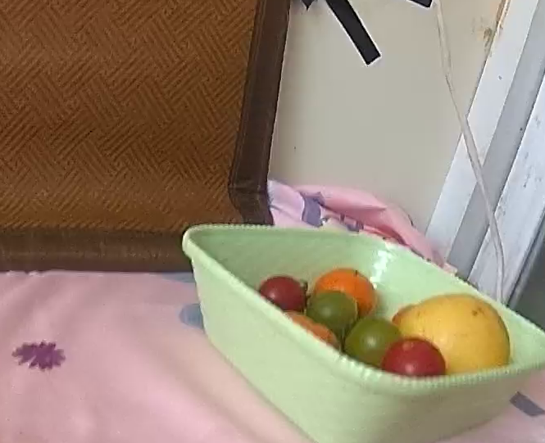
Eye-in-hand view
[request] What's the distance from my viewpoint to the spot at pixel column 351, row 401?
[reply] 23.5 cm
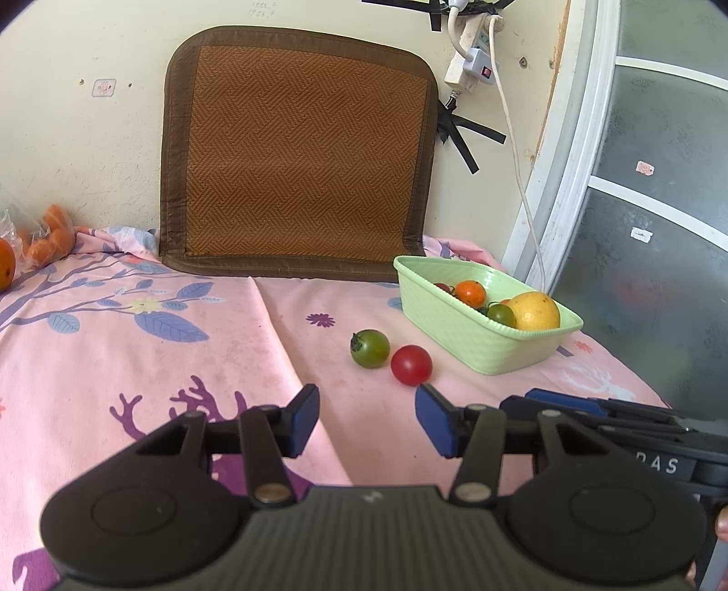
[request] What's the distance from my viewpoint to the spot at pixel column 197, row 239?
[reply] 39.3 cm
